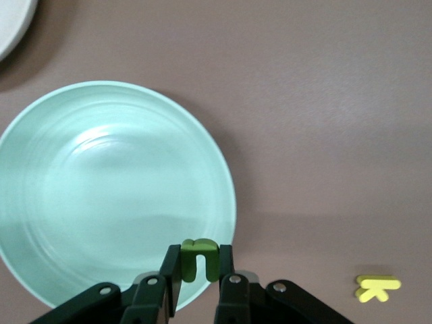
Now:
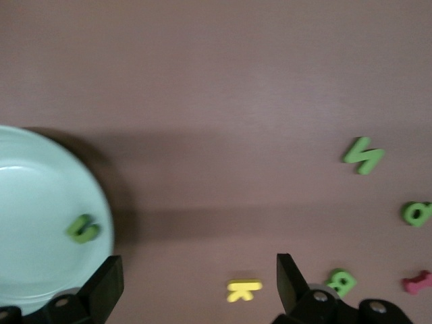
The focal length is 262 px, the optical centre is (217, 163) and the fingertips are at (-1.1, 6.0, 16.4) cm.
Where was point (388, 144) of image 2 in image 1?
out of view
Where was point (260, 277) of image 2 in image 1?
[398, 273]
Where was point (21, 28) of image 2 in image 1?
out of view
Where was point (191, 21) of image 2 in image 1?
out of view
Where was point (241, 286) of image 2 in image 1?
[375, 284]
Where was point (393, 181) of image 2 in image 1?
out of view
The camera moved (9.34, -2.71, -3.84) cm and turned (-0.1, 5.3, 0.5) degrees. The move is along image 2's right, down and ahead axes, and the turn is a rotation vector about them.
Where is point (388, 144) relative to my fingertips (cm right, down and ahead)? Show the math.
In image 1: out of view, so can't triangulate
Depth by eye ~ 27.3 cm
Right of the camera ~ 18.0 cm
Down from the camera ~ -1.9 cm
From the fingertips = (right, down, depth) - fingertips = (18.0, -1.9, 27.3) - (-1.1, 6.0, 16.4) = (19.1, -7.9, 10.9) cm
Between the fingers? no
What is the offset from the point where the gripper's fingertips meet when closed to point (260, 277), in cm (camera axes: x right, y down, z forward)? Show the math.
In image 1: (398, 273)
Lens distortion: small
With the camera's turn undone = (398, 273) rotated by (0.1, -5.3, -0.5) degrees = (365, 265)
Parallax in x = 365 - 260 = 105 px
Pixels from centre = 365 - 217 = 148 px
Depth = (focal length * move right - pixels from centre * move ahead) / parallax = (262 * 9.34 - 148 * (-3.84)) / 105 = (2447.08 - (-568.32)) / 105 = 3015.4 / 105 = 28.7 cm
Right of the camera = (x - centre x) * depth / focal length = (260 - 217) * 28.7 / 262 = 4.7 cm
Down from the camera = (y - centre y) * depth / focal length = (277 - 163) * 28.7 / 262 = 12.5 cm
From the fingertips = (right, down, depth) - fingertips = (4.7, 12.5, 28.7) - (-1.1, 6.0, 16.4) = (5.8, 6.5, 12.3) cm
Between the fingers? no
